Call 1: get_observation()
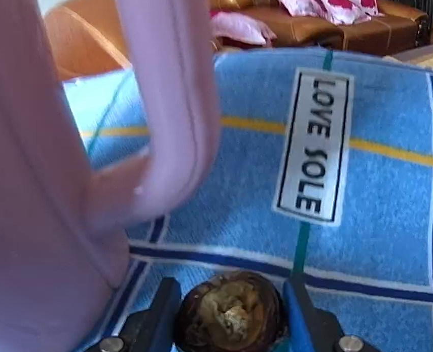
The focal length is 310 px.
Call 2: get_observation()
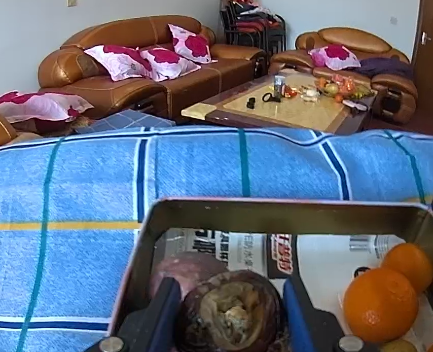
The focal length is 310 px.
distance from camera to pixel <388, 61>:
280 cm
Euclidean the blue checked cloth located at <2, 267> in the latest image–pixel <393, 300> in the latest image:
25 cm
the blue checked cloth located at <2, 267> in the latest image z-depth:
17 cm
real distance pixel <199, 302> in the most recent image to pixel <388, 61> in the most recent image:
350 cm
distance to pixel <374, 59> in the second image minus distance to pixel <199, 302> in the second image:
278 cm
